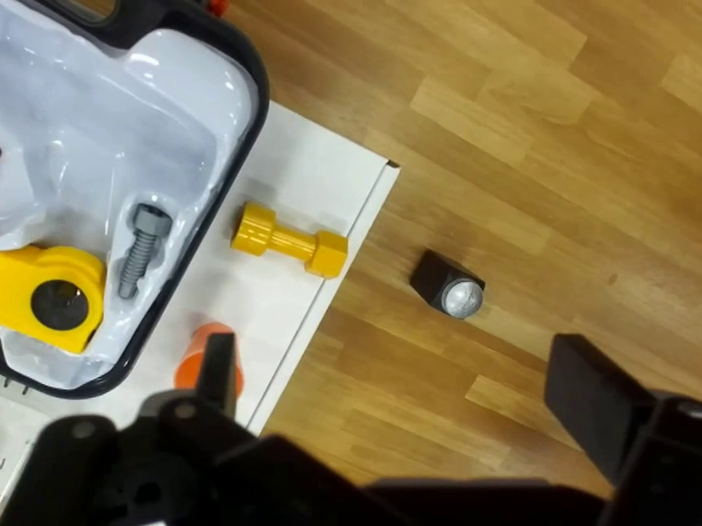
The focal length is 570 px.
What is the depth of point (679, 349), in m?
0.560
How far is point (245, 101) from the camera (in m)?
0.279
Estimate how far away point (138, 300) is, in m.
0.314
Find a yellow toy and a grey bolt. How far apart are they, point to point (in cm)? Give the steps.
Yellow toy: pixel (38, 290), depth: about 30.6 cm
Grey bolt: pixel (153, 224), depth: about 29.7 cm
Offset across the image: about 7.2 cm
Depth offset = 30.6 - 29.7 = 0.9 cm
Distance = sqrt(offset across the image^2 + depth offset^2) = sqrt(7.2^2 + 0.9^2) = 7.3 cm
